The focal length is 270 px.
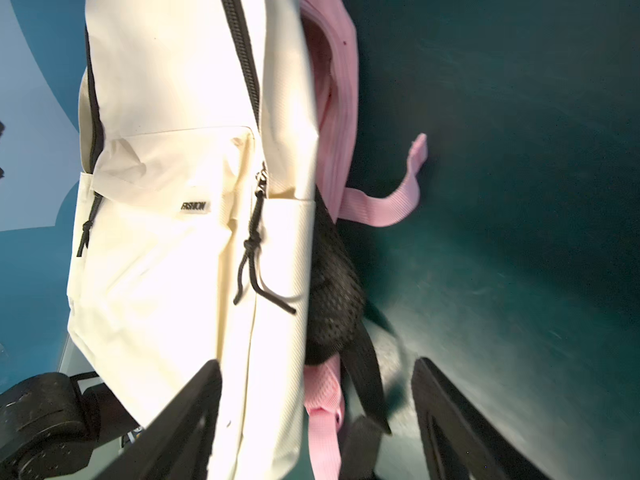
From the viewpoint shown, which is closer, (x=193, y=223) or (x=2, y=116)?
(x=193, y=223)

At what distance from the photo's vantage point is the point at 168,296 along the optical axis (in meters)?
0.223

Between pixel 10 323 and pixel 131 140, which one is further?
pixel 10 323

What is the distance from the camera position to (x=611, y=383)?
0.149 meters

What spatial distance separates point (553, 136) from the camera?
0.167 m

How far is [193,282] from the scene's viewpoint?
204mm

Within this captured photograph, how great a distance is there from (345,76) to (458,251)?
146mm

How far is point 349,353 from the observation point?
189mm

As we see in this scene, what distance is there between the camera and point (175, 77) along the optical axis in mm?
205

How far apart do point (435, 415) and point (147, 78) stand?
30.1 cm

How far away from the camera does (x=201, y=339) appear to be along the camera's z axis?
0.651ft

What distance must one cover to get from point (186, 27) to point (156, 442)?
217 mm

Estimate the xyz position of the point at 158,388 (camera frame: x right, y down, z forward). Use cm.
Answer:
(-13.6, 11.6, 22.4)

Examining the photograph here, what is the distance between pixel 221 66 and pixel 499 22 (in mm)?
190

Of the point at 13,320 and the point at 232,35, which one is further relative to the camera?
the point at 13,320

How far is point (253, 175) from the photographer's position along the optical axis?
173mm

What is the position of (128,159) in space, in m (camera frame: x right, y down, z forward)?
(-0.197, -0.078, 0.266)

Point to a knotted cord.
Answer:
(256,233)
